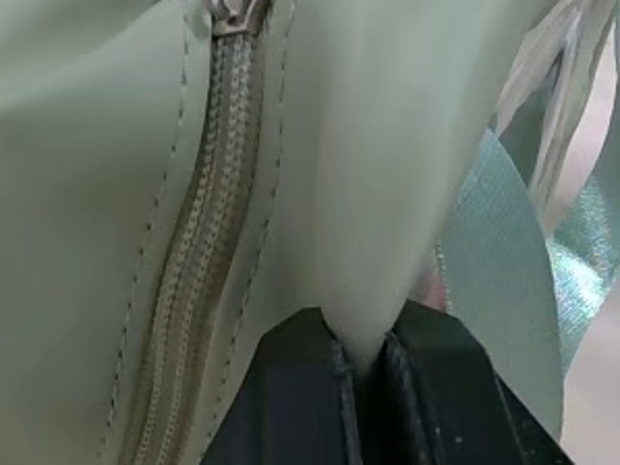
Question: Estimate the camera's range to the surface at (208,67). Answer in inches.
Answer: It's about 4.0 inches away.

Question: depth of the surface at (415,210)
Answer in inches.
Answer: Maybe 3.4 inches.

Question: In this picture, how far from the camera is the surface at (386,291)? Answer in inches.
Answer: Roughly 3.3 inches.

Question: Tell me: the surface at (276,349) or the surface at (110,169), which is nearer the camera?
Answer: That would be the surface at (276,349).

